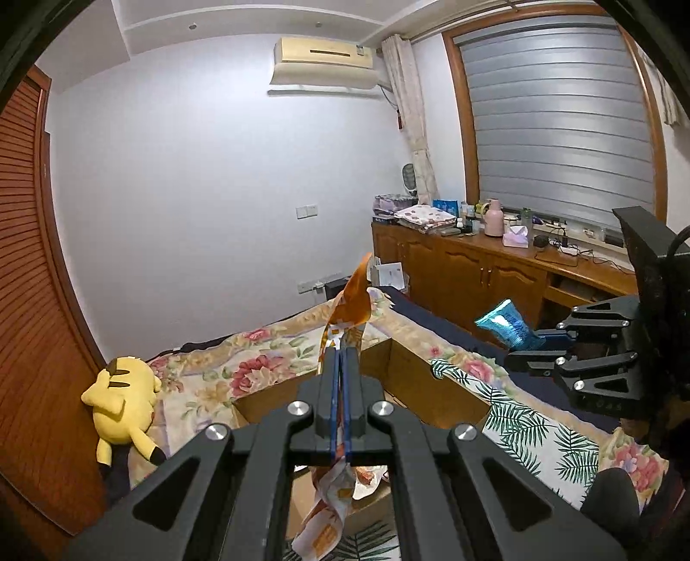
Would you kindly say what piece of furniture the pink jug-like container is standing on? On the wooden cabinet
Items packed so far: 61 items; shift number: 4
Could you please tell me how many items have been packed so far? 61 items
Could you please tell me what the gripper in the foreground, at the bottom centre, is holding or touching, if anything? It is holding an orange-and-white crinkled wrapper or packet.
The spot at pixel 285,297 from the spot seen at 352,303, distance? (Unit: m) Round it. approx 2.0 m
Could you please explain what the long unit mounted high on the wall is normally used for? It is an air conditioner, normally used to cool or heat the air in a room.
